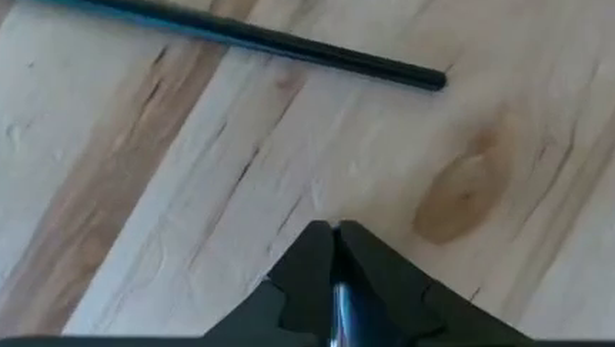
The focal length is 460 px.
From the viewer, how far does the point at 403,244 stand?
9.8cm

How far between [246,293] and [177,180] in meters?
0.027

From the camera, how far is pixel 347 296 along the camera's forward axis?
0.092 meters

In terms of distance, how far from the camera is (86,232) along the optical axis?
0.298 ft

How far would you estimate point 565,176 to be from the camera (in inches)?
3.95

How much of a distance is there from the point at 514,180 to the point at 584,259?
25 mm

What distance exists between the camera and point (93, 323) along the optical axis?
0.306 feet

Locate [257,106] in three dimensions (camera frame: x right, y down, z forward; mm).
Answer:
(-10, -13, 91)

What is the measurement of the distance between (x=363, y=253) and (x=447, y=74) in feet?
0.132

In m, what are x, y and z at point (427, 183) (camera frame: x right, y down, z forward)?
(0.025, 0.002, 0.097)

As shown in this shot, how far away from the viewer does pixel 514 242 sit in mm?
101

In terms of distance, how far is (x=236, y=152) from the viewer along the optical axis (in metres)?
0.092

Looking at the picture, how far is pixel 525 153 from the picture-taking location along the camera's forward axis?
99mm

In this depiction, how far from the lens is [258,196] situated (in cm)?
9.4

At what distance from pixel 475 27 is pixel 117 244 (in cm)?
8.5

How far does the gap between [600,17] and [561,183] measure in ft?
0.116

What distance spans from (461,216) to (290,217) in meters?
0.036

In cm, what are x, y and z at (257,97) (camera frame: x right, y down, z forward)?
(-1.0, -1.5, 9.1)
